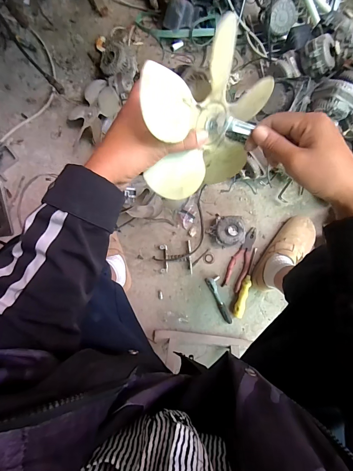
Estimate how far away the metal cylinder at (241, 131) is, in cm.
30.4
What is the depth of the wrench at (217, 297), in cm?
80.2
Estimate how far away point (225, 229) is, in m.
0.741
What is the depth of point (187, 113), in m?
0.291
